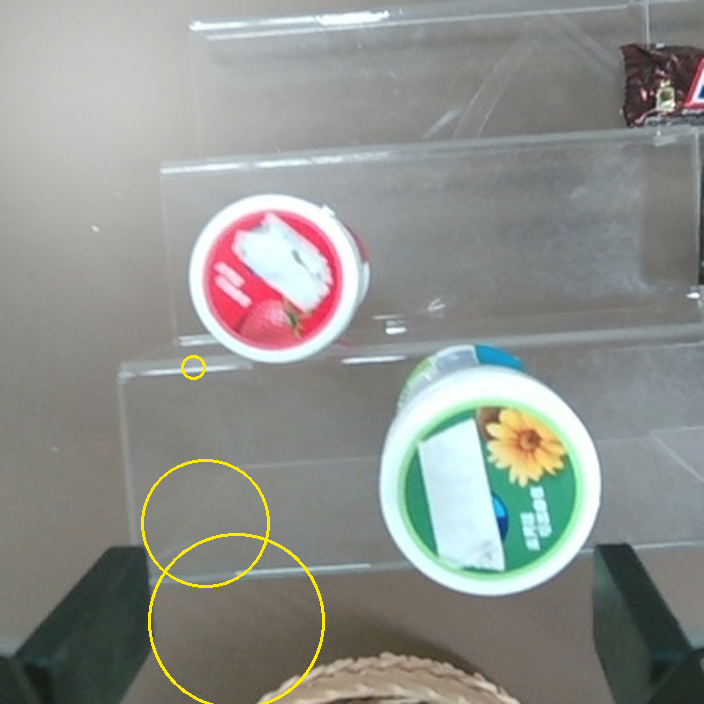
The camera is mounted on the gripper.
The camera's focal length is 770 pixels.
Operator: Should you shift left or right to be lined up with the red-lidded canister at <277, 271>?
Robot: left
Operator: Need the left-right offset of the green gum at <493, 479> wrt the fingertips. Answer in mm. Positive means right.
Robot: +27
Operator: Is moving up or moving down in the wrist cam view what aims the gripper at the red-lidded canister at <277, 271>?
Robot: up
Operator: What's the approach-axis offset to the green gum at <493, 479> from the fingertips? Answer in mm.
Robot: 30
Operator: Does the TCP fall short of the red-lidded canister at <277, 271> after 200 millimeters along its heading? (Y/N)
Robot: N
